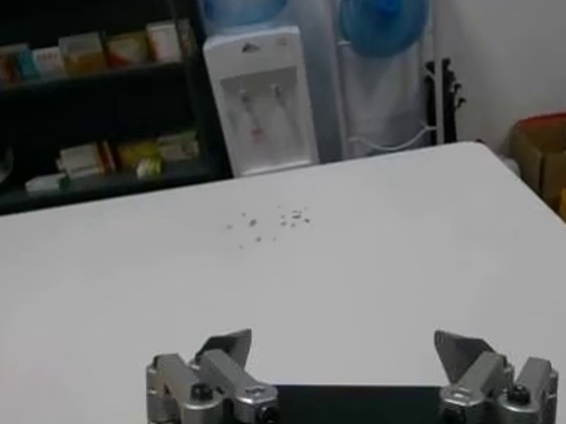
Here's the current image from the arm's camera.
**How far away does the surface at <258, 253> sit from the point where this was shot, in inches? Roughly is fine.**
21in.

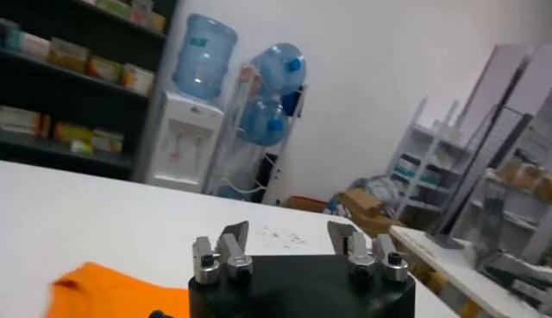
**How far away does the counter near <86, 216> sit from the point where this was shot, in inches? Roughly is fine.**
18in.

